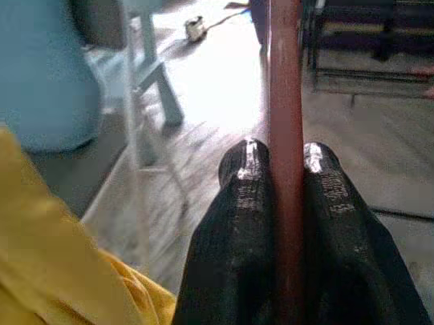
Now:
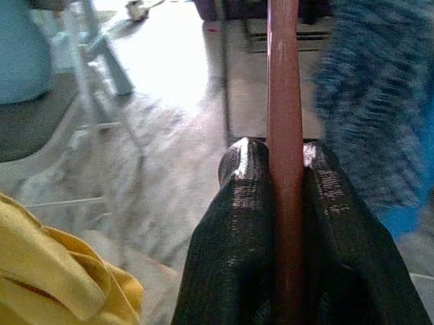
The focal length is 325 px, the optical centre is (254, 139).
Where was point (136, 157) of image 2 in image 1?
[179, 204]
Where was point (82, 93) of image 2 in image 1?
[130, 146]
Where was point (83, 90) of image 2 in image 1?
[131, 143]
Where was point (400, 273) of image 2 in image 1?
on the gripper
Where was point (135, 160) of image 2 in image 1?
[178, 208]
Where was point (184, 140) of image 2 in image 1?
hidden
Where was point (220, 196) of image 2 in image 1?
on the gripper
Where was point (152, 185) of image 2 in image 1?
hidden
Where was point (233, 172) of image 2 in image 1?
on the gripper
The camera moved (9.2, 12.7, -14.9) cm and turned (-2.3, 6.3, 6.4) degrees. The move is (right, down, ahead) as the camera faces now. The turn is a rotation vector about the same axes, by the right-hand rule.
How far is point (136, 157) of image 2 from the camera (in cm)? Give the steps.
Same point in image 1: (179, 204)
Lens distortion: small
With the camera's turn undone = (179, 204) rotated by (2.3, -6.3, -6.4) degrees = (148, 202)
Shift in y = 202 - 157 = 45 px
Pixels from centre = 202 - 139 = 63 px
Depth = (focal length · move down - pixels from centre · move ahead) / shift = (325 · 12.7 - 63 · (-14.9)) / 45 = (4127.5 - (-938.7)) / 45 = 5066.2 / 45 = 112.6 cm
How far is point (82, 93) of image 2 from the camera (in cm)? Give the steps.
Same point in image 1: (130, 146)
Lens distortion: small
With the camera's turn undone = (130, 146) rotated by (2.3, -6.3, -6.4) degrees = (88, 150)
Shift in y = 150 - 93 = 57 px
Pixels from centre = 150 - 139 = 11 px
Depth = (focal length · move down - pixels from centre · move ahead) / shift = (325 · 12.7 - 11 · (-14.9)) / 57 = (4127.5 - (-163.9)) / 57 = 4291.4 / 57 = 75.3 cm
